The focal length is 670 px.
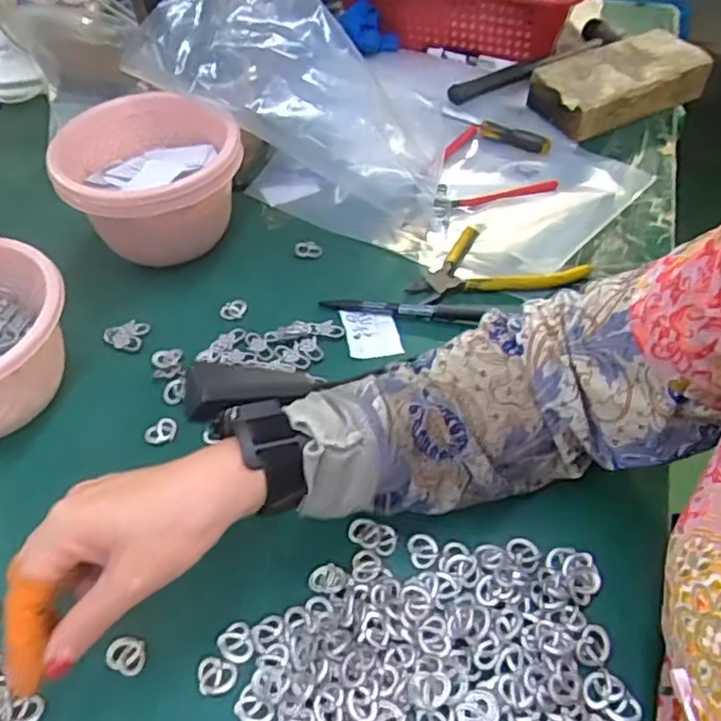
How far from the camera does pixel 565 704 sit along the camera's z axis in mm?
349

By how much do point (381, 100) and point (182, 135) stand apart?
0.19 meters

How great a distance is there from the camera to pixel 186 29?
0.53 metres

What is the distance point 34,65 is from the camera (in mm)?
775

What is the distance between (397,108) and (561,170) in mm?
174

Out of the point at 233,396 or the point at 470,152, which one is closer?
the point at 233,396

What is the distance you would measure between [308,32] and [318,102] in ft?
0.24

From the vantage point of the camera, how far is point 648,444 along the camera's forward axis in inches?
14.83

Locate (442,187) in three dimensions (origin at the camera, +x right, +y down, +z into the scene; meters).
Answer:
(0.080, -0.168, 0.651)

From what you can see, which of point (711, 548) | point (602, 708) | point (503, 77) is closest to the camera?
point (711, 548)

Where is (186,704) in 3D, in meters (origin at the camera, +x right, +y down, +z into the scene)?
(-0.092, 0.183, 0.359)

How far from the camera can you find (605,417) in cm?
37.6

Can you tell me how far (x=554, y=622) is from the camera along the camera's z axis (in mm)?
379

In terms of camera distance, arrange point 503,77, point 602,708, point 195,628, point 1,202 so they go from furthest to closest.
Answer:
point 503,77 → point 1,202 → point 195,628 → point 602,708

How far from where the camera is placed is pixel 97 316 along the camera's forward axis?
54.0 centimetres

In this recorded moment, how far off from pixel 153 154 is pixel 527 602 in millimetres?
480

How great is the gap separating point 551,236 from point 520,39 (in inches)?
12.27

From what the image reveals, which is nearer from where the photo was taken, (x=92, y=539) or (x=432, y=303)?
(x=92, y=539)

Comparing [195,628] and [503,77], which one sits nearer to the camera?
[195,628]

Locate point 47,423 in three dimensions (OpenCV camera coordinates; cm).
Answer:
(-22.7, 4.5, 48.5)

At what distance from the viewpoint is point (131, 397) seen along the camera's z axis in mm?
499

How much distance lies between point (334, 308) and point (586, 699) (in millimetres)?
327

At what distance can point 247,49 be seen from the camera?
1.782ft
